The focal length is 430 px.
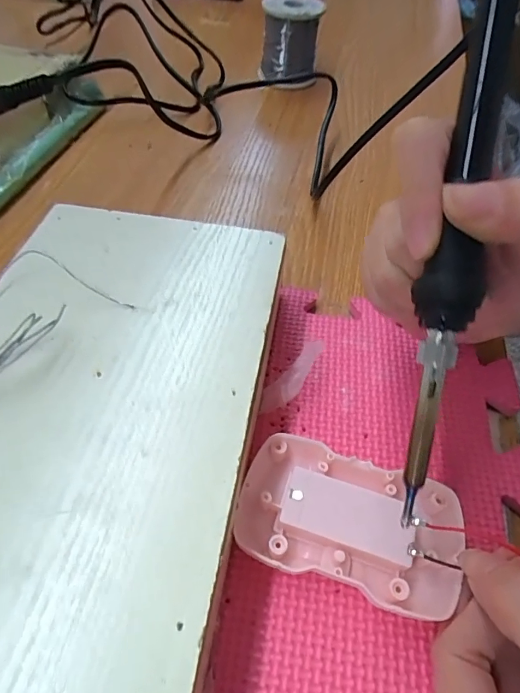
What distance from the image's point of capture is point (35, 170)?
337mm

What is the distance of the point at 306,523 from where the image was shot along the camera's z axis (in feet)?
0.553

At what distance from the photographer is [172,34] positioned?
18.90 inches

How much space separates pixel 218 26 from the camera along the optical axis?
0.588 meters

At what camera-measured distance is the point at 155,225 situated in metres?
0.238

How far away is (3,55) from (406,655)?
528 mm

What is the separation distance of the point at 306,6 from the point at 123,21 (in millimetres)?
178

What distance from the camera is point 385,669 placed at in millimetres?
152

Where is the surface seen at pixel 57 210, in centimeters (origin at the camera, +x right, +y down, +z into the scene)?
(-11.2, -7.4, 23.8)

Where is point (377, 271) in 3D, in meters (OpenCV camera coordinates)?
(0.047, -0.030, 0.177)

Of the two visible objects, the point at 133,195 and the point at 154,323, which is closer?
the point at 154,323

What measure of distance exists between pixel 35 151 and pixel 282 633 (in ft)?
1.225

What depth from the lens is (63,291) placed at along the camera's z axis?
19.3 cm

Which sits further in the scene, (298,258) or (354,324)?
(298,258)

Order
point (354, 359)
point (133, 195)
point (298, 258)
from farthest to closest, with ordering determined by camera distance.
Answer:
point (133, 195) > point (298, 258) > point (354, 359)

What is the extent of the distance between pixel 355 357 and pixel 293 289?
0.062m

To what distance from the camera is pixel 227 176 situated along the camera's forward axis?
364mm

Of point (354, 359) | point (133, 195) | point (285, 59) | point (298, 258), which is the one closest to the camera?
point (354, 359)

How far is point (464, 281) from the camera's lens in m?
0.143

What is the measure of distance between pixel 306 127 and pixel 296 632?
420 mm

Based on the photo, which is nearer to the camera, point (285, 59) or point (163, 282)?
point (163, 282)

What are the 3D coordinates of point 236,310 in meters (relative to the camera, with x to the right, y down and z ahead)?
(-0.011, -0.016, 0.202)

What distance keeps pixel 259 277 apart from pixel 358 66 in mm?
452
